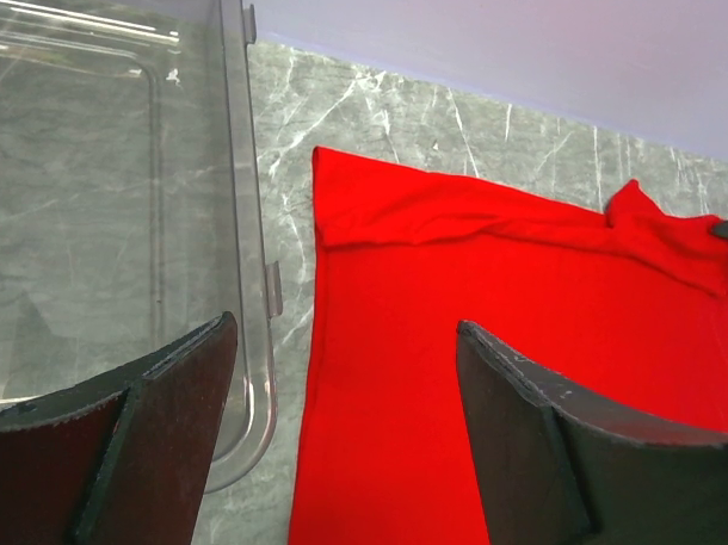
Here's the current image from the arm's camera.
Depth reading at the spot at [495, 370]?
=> That's 10.6 cm.
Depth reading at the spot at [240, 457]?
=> That's 24.5 cm.
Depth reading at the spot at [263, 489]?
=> That's 32.7 cm.
